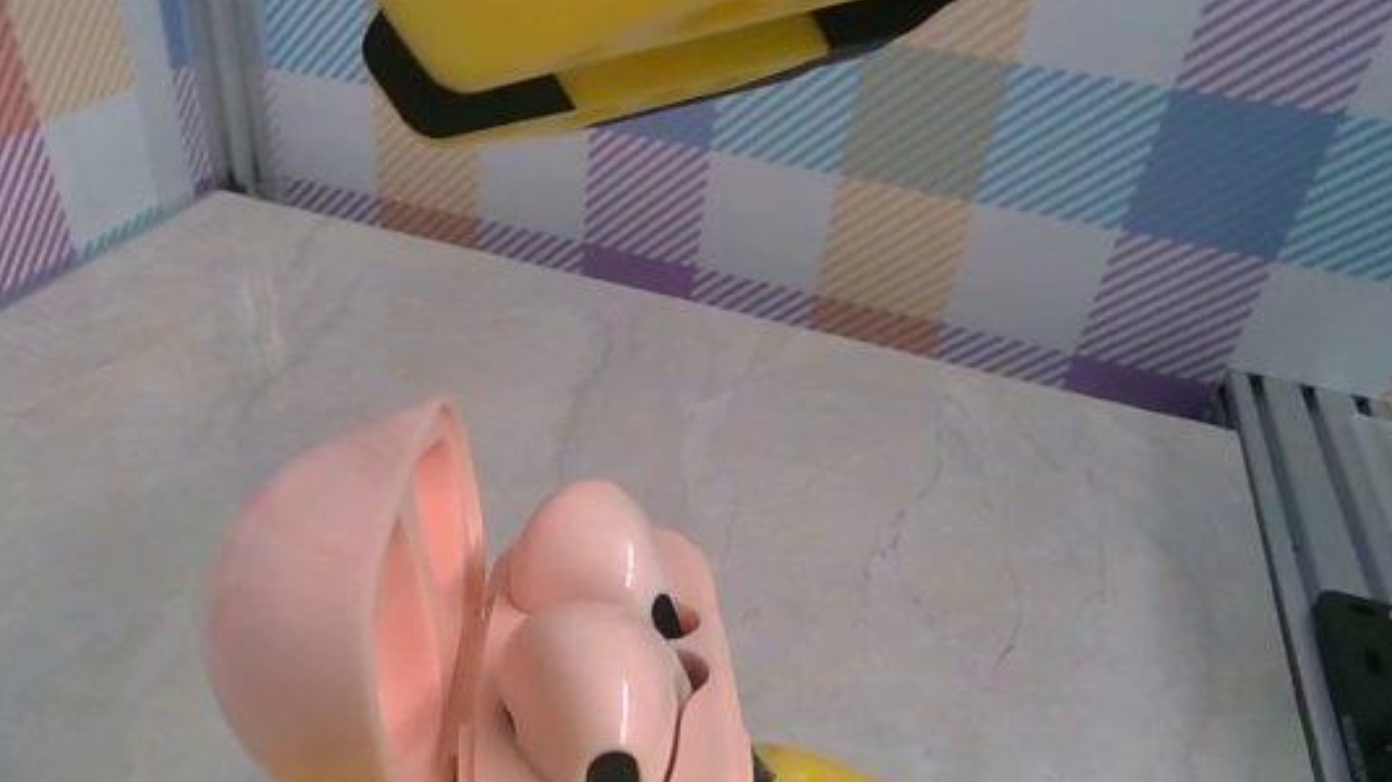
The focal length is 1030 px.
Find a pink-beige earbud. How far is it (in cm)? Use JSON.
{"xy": [593, 686], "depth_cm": 6.3}
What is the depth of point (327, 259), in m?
0.692
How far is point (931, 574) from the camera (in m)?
0.473
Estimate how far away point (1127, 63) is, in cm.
57.9
